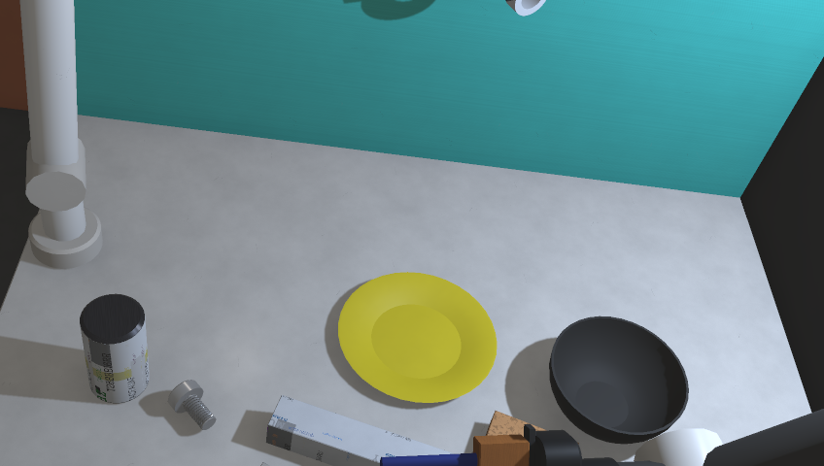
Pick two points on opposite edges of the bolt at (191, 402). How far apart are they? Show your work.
Actual size ≈ 5.9 cm
Edges: (176, 387), (213, 424)
Size in the image = √((213 - 176)² + (424 - 387)²) = 52 px
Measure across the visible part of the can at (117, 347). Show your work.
Actual size ≈ 6.3 cm
Edges: (83, 350), (145, 346)
Size in the image = √((145 - 83)² + (350 - 346)²) = 62 px
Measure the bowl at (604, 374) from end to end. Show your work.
Actual size ≈ 16.6 cm
Edges: (553, 349), (681, 413)
Size in the image = √((681 - 553)² + (413 - 349)²) = 143 px
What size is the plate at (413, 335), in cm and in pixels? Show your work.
Actual size ≈ 20.0 cm
Edges: (346, 301), (488, 373)
Size in the image = √((488 - 346)² + (373 - 301)²) = 159 px
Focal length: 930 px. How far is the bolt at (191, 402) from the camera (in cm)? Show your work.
Depth = focal length · actual size / size in the image = 930 · 5.9 / 52 = 105.5 cm
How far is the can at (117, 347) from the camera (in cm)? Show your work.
Depth = focal length · actual size / size in the image = 930 · 6.3 / 62 = 94.5 cm
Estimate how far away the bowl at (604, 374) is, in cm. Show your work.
Depth = focal length · actual size / size in the image = 930 · 16.6 / 143 = 108.0 cm
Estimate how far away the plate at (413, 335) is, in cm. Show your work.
Depth = focal length · actual size / size in the image = 930 · 20.0 / 159 = 117.0 cm
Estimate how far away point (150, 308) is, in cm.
114.9
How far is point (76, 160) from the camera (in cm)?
108.2
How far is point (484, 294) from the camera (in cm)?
125.3
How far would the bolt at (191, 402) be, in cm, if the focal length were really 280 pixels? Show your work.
Depth = focal length · actual size / size in the image = 280 · 5.9 / 52 = 31.8 cm
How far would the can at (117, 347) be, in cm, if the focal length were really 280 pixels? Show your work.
Depth = focal length · actual size / size in the image = 280 · 6.3 / 62 = 28.5 cm
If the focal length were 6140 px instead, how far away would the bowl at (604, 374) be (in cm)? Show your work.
Depth = focal length · actual size / size in the image = 6140 · 16.6 / 143 = 712.8 cm
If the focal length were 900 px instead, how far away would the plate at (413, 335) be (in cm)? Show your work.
Depth = focal length · actual size / size in the image = 900 · 20.0 / 159 = 113.2 cm
